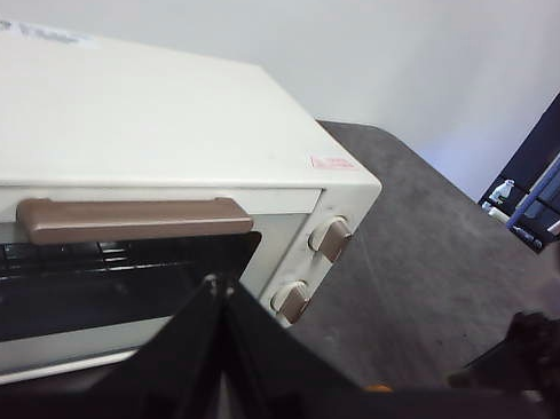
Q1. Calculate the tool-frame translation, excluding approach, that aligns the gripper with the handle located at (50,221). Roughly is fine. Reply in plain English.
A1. Aligning the claw with the handle located at (50,221) in the end effector's frame takes 8cm to the left and 3cm down.

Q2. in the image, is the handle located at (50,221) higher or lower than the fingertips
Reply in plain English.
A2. The handle located at (50,221) is higher in the image.

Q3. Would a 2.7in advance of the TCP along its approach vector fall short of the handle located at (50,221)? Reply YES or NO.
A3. YES

